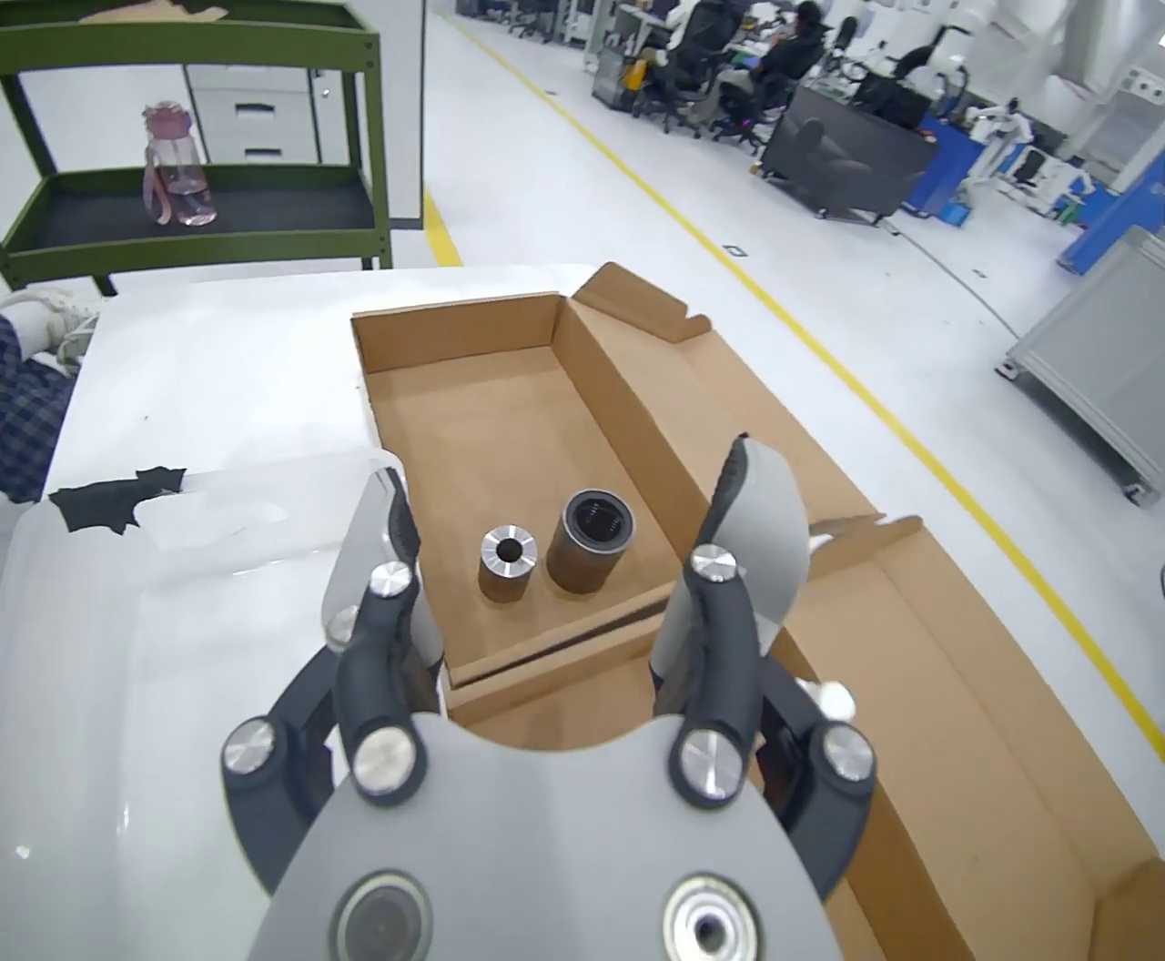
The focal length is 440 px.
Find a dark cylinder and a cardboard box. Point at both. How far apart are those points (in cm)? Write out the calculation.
Dark cylinder: pixel (596, 525), depth ≈ 32.1 cm
Cardboard box: pixel (997, 839), depth ≈ 24.4 cm
Offset in the image plane ≈ 33.1 cm
Depth offset = 32.1 - 24.4 = 7.7 cm
Straight-line distance = sqrt(offset in the image plane^2 + depth offset^2) = sqrt(33.1^2 + 7.7^2) = 34.0 cm
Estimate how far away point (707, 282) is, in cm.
197.8
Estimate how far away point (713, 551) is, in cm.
9.1
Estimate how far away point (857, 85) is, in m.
2.693
